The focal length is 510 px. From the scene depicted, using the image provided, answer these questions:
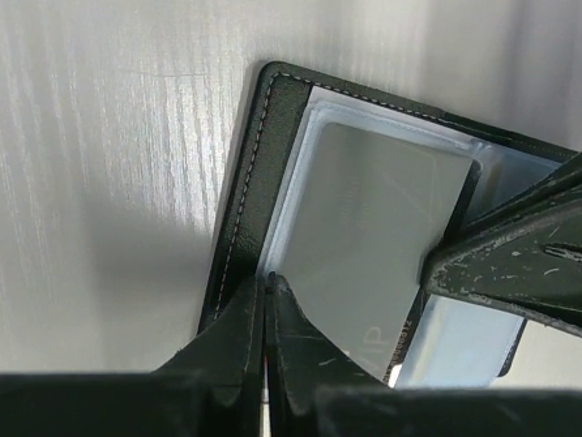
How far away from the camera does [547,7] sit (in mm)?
189

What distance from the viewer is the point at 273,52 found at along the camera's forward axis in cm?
13.7

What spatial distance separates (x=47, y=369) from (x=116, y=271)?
0.100 feet

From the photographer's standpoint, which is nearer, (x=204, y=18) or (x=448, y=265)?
(x=204, y=18)

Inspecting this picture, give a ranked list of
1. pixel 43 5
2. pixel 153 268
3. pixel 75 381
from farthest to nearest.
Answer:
1. pixel 153 268
2. pixel 43 5
3. pixel 75 381

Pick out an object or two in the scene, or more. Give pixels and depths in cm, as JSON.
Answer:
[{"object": "grey card", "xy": [373, 235], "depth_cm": 16.0}]

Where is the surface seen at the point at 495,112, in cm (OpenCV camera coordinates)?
(7.4, -3.8, 18.9)

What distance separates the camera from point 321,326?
164 millimetres

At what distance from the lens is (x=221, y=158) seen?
0.137 meters

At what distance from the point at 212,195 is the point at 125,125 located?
0.098 ft

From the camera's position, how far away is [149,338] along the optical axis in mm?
140

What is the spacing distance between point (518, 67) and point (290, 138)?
10.2 cm

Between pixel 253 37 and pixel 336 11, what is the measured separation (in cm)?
2.7

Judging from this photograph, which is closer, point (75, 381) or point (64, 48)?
point (75, 381)

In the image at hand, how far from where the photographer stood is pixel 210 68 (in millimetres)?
129

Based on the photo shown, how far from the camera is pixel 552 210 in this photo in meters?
0.147

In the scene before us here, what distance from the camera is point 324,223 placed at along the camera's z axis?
152 millimetres

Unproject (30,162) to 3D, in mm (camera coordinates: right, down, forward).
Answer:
(-59, -13, 112)
